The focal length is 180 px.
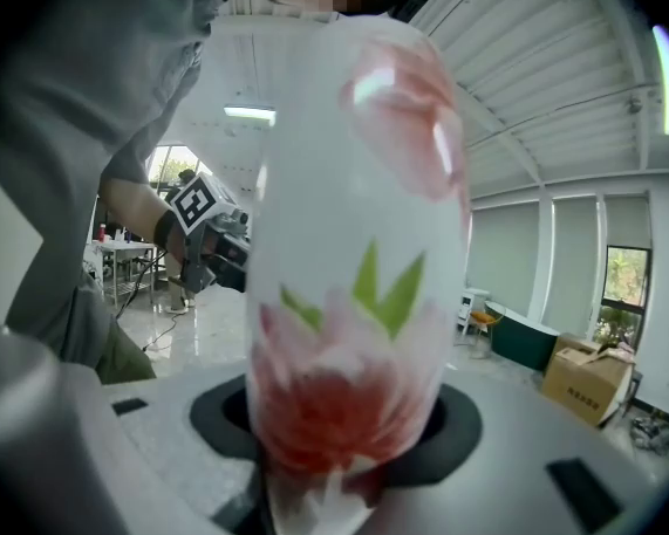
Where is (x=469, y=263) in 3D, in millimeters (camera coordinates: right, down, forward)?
(2873, -90, 3209)

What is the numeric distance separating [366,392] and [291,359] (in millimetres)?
24

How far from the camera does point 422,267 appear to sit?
0.046 meters

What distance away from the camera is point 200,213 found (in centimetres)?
22.2

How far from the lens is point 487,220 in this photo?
286.7 cm

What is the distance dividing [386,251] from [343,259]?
0.011 meters

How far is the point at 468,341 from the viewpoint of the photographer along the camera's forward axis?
2.319 m

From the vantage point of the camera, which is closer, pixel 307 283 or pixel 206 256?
pixel 307 283

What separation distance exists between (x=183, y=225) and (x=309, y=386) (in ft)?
0.989

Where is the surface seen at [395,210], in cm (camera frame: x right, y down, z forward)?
(1.6, -1.6, 4.5)

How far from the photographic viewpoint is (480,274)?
9.633 ft

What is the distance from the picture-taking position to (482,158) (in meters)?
1.991

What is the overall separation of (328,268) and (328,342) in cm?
2.0

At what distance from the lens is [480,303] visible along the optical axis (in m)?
2.648

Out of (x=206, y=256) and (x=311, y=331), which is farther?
(x=206, y=256)

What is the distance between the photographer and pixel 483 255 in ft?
9.602

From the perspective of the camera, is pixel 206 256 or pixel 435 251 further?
pixel 206 256

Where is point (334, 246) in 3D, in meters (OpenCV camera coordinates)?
(0.000, -0.005, 0.045)

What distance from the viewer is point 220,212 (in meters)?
0.243

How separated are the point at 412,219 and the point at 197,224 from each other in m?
0.290
